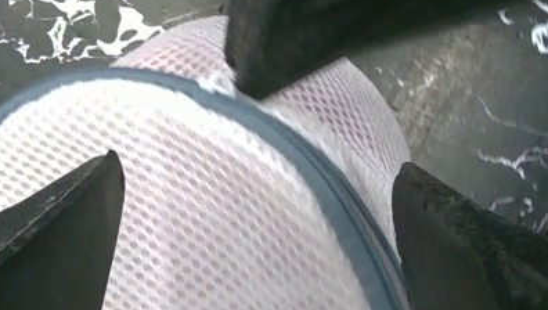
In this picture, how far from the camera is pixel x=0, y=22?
303 mm
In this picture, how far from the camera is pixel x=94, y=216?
127 mm
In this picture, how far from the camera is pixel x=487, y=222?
102 mm
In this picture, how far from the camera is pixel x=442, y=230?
107 mm
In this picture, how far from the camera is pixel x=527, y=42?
315 mm
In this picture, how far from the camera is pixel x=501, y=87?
316 mm
